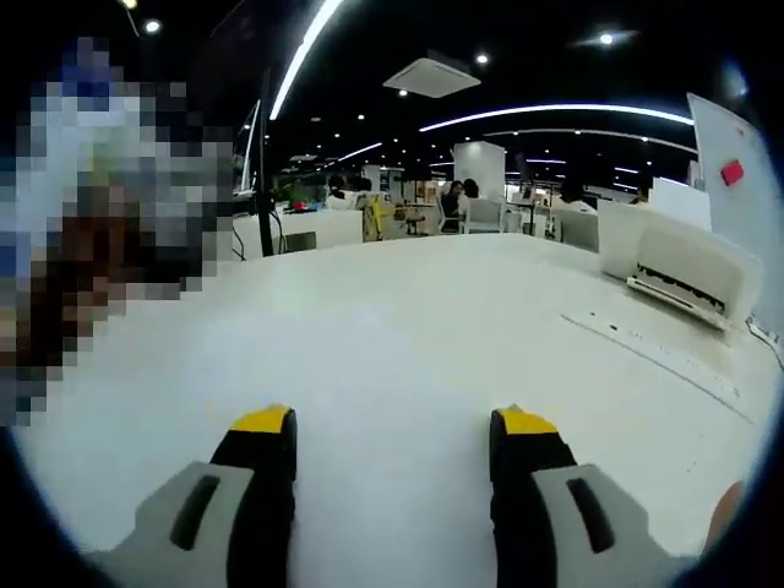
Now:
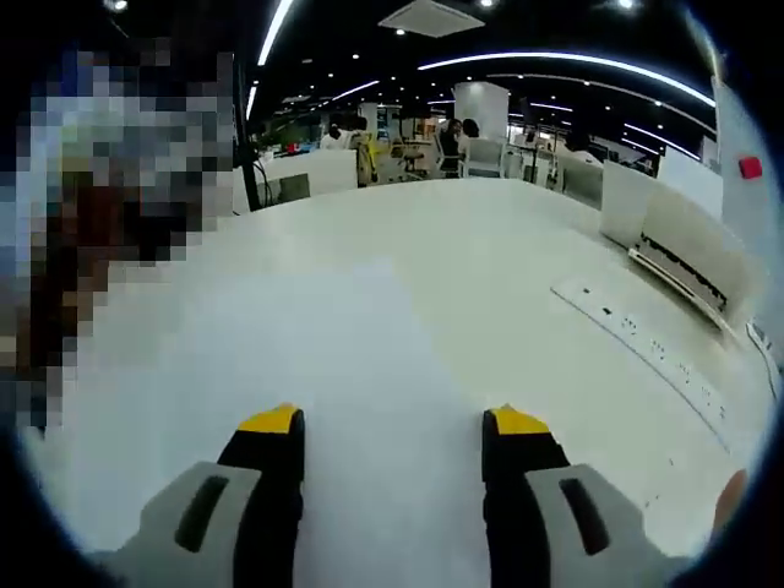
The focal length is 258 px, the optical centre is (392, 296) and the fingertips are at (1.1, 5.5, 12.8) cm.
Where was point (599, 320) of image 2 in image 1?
[606, 334]
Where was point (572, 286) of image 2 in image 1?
[577, 311]
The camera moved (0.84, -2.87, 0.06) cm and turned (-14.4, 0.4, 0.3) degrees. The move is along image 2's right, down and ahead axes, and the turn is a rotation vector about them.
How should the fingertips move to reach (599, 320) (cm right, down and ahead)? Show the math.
Match in image 1: (606, 334)
Lens distortion: too large to triangulate
Estimated depth: about 17.9 cm
Right of the camera: about 18.9 cm
Down from the camera: about 2.1 cm
From the fingertips = (right, down, depth) - fingertips = (18.9, 2.1, 17.9) - (1.1, 5.5, 12.8) = (17.8, -3.4, 5.1) cm
Between the fingers? no
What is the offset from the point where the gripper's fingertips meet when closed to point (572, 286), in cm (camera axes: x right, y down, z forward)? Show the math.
Match in image 1: (577, 311)
Lens distortion: too large to triangulate
Estimated depth: about 22.5 cm
Right of the camera: about 19.1 cm
Down from the camera: about -1.2 cm
From the fingertips = (right, down, depth) - fingertips = (19.1, -1.2, 22.5) - (1.1, 5.5, 12.8) = (18.0, -6.7, 9.7) cm
Between the fingers? no
